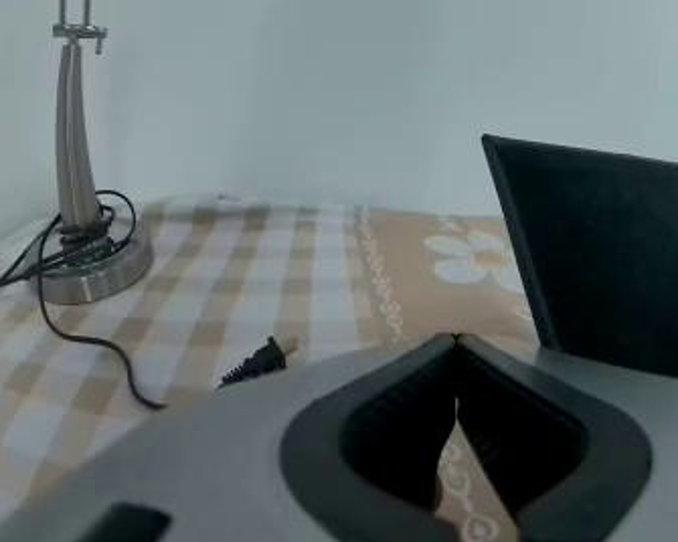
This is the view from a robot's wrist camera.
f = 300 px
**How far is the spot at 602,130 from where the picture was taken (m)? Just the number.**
0.465

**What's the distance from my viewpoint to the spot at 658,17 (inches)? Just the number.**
11.7

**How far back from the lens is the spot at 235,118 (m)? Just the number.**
0.445

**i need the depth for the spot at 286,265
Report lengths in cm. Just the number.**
38.4

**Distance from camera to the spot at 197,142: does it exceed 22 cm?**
Yes

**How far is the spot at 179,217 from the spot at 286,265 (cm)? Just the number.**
19.2

